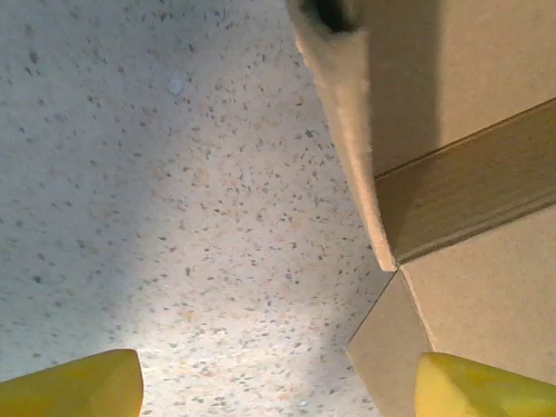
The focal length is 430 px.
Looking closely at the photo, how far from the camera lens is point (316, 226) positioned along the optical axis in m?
0.24

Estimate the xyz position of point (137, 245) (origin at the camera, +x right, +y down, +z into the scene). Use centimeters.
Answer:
(-7.2, 1.9, 21.9)

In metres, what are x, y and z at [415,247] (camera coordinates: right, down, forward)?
(0.056, 0.016, 0.178)

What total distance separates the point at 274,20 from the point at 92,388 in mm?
195

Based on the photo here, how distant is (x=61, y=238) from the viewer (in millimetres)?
210

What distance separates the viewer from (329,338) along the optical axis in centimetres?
25.3

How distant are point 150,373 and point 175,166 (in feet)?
0.37

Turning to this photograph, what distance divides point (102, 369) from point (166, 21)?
176mm

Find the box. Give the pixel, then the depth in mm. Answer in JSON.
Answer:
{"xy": [493, 172], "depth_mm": 181}

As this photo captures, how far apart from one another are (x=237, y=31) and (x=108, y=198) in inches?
4.11

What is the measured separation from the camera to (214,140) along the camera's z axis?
0.22 meters

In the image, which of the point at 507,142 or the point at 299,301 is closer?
the point at 507,142

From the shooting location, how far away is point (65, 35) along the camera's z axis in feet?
0.65

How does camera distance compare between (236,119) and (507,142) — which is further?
(236,119)

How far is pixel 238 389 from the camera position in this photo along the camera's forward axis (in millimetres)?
244

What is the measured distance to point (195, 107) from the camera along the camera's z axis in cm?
21.6

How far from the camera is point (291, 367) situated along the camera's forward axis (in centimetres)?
25.0
